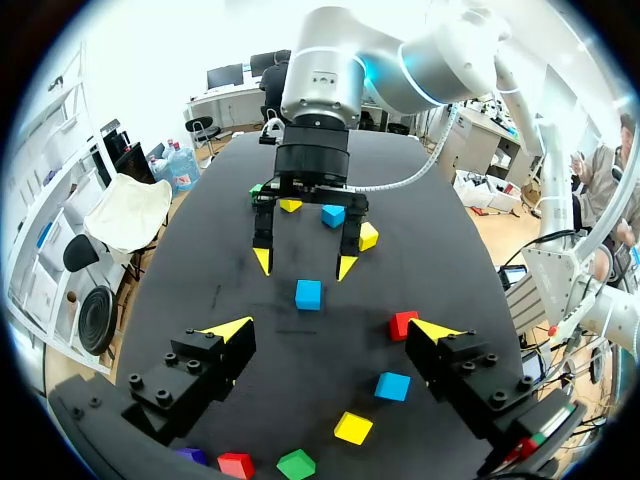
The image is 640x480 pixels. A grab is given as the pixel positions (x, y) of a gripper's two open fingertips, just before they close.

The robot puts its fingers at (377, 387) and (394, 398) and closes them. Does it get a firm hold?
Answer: No

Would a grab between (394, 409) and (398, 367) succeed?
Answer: Yes

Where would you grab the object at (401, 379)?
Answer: [[368, 382], [408, 391]]

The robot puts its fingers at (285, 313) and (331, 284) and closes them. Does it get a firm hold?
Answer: No

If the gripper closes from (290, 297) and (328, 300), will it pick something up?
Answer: Yes

